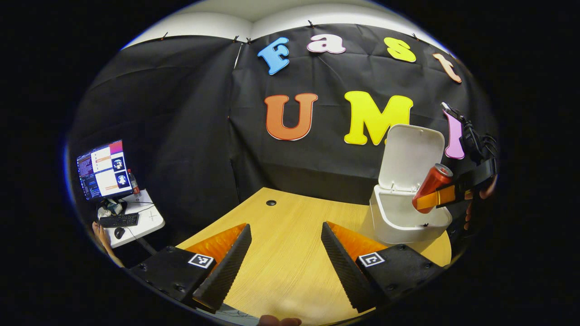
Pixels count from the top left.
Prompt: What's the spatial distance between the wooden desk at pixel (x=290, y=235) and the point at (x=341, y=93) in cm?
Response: ~73.6 centimeters

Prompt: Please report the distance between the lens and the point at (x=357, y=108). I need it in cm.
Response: Estimated at 57.8 centimeters.

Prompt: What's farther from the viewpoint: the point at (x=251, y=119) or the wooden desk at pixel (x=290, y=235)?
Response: The point at (x=251, y=119) is further away.

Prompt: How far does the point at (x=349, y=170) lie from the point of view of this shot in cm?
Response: About 65.5 centimeters from the camera.

